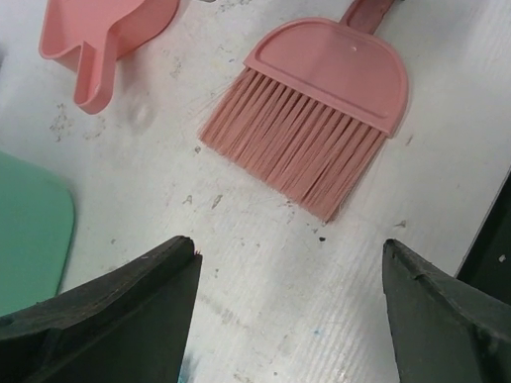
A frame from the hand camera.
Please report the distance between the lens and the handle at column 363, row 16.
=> 27.8 centimetres
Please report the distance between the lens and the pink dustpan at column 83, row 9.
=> 40.5 centimetres
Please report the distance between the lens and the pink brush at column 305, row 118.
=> 28.0 centimetres
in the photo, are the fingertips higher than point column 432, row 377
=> yes
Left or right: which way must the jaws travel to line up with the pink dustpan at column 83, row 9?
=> left
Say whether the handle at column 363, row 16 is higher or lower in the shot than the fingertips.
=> higher
